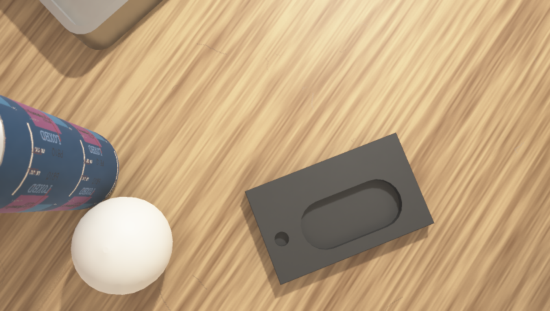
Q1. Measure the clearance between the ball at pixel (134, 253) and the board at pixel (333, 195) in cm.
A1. 5.1 cm

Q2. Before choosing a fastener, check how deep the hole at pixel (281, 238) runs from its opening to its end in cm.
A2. 0.5 cm

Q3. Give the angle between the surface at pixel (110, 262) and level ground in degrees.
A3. 12 deg

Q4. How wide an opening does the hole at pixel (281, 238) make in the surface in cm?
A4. 0.9 cm

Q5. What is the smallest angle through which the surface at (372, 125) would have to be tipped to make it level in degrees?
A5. 0 deg

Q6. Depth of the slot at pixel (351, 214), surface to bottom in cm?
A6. 0.6 cm

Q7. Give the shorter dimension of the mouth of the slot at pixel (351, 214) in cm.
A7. 3.2 cm

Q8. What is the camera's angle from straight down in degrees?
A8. 6 deg

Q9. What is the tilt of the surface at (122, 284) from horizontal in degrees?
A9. 48 deg

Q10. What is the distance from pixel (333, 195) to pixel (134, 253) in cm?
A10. 12.8 cm

